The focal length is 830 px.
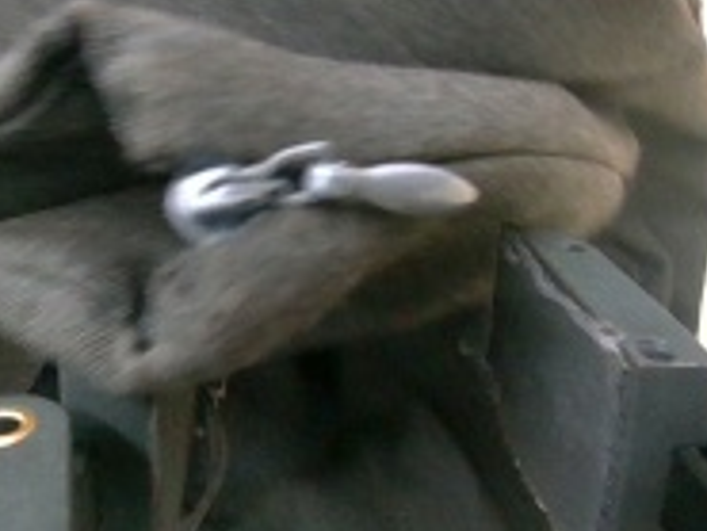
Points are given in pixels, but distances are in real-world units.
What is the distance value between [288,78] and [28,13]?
0.179 feet

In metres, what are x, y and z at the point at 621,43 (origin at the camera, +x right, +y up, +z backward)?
(0.034, 0.029, -0.110)

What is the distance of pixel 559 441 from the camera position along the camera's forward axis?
0.282 ft

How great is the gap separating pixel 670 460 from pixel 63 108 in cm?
6.9

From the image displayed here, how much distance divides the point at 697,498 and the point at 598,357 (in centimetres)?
1.4

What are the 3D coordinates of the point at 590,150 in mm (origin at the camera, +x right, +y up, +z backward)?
(29, 14, -105)

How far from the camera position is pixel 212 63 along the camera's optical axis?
0.08 metres

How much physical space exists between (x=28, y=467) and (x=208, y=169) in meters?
0.04

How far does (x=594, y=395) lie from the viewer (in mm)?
79

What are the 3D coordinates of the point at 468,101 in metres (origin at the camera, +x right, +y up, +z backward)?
(0.013, 0.018, -0.094)

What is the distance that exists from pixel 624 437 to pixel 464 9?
55mm

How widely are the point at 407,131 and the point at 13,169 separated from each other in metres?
0.04

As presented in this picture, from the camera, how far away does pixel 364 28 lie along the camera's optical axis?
0.346 ft

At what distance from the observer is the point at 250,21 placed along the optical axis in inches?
4.26

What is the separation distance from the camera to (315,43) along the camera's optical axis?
0.352 ft

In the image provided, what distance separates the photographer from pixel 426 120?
9.0 cm

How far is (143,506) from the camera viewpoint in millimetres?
73

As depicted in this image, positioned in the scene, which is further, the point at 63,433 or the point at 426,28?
the point at 426,28

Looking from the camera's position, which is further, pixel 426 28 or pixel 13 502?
pixel 426 28

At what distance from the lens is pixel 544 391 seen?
0.291 ft
